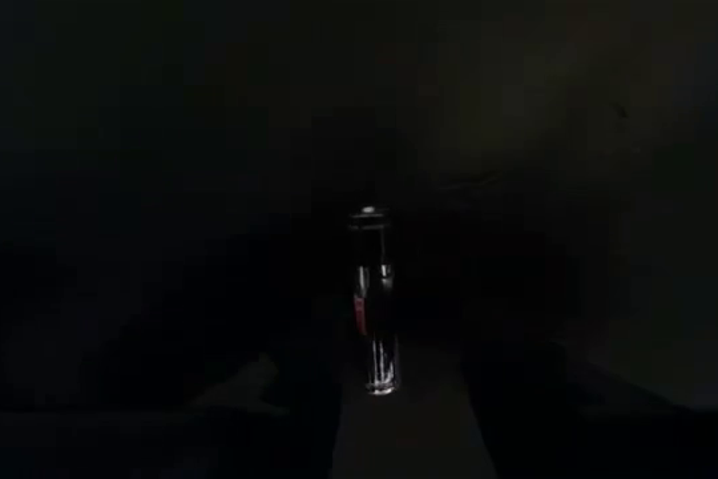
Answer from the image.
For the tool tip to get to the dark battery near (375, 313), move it 0.2 inches left, 0.1 inches up and 0.1 inches back.
